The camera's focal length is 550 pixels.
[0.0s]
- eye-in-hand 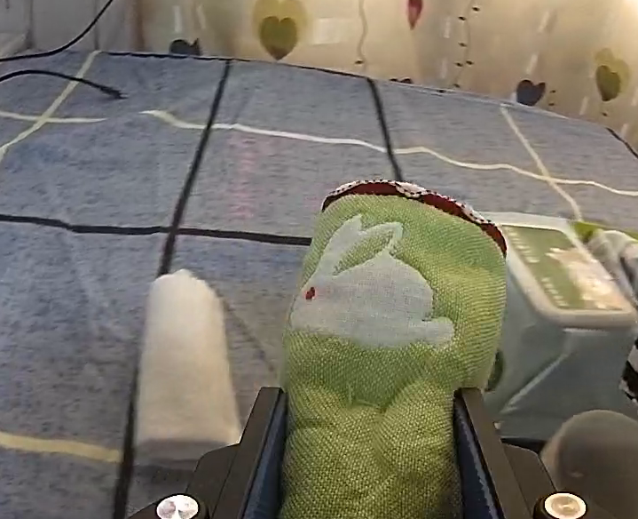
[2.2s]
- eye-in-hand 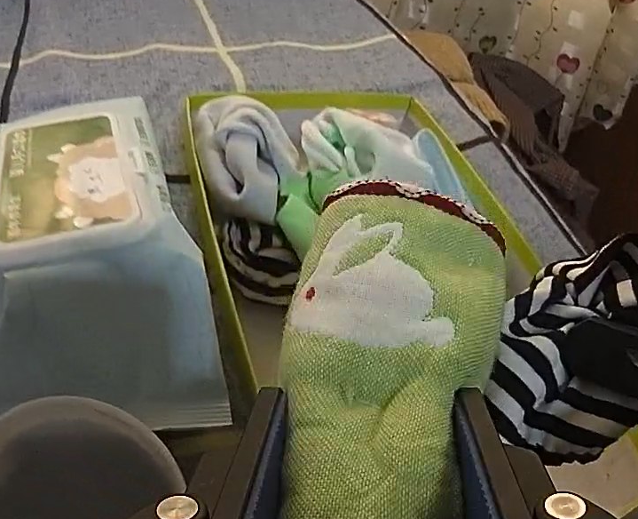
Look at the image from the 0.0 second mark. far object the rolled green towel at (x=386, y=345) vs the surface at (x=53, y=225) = The surface at (x=53, y=225).
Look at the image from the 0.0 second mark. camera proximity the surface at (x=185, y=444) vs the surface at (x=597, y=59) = The surface at (x=185, y=444).
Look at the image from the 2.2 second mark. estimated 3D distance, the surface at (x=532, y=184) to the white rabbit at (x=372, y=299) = 10.5 inches.
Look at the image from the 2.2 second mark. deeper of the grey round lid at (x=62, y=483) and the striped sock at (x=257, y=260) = The striped sock.
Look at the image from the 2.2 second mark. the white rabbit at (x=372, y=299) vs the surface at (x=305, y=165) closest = The white rabbit at (x=372, y=299).
